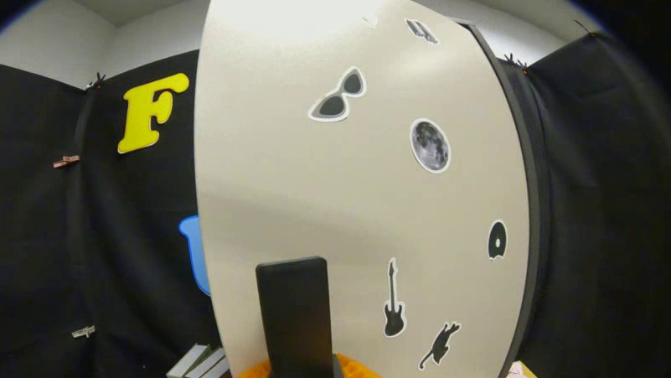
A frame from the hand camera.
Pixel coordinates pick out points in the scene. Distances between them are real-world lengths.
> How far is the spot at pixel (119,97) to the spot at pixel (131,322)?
~37.3 inches
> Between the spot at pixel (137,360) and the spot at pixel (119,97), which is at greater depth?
The spot at pixel (119,97)
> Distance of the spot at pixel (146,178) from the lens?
~28.5 inches
